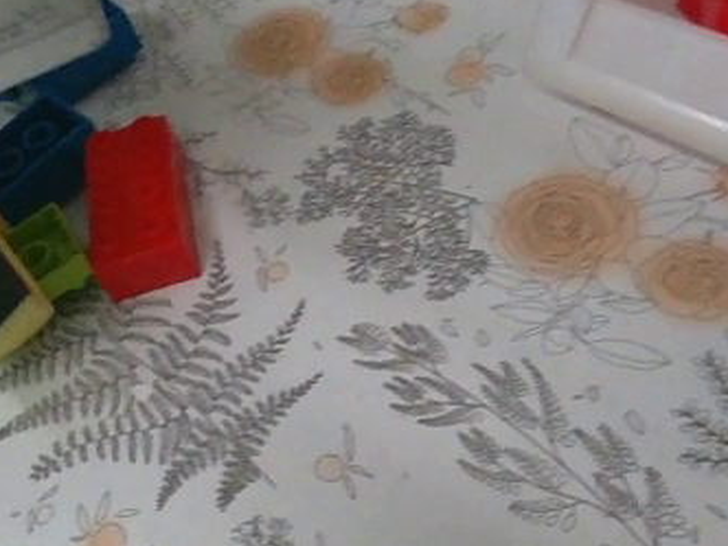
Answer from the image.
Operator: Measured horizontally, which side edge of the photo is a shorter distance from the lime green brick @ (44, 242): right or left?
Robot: Left.
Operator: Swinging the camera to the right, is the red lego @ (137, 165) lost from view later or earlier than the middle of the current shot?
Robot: Earlier.
